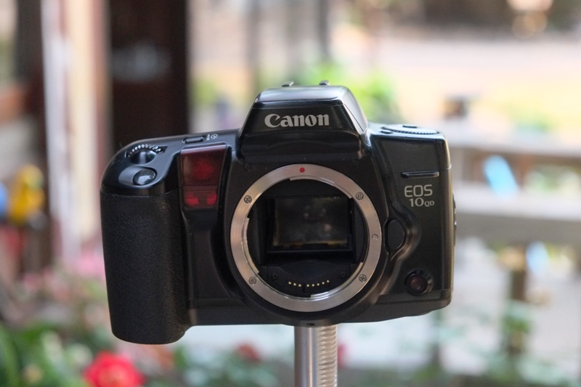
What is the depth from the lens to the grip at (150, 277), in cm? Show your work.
Edge pixels: (139, 196), (150, 344)
Physical size across the line of sight ≈ 6.6 cm
Size in the image = sqrt((150 - 139)^2 + (344 - 196)^2) = 148 px
Focal length ≈ 1030 px
Depth = focal length * physical size / size in the image = 1030 * 6.6 / 148 = 45.9 cm
